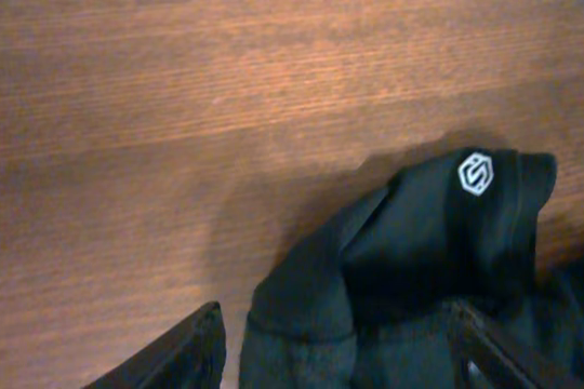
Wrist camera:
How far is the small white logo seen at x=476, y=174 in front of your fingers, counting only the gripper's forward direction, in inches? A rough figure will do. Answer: Close to 3 inches.
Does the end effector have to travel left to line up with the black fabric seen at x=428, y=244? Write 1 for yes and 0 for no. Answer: 0
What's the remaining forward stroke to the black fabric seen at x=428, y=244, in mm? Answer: Approx. 70 millimeters.
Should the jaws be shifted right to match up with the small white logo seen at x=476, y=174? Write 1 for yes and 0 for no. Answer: 1
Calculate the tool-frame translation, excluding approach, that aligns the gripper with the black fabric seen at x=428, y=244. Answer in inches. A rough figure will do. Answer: You'd move 2 inches right and 1 inch down.
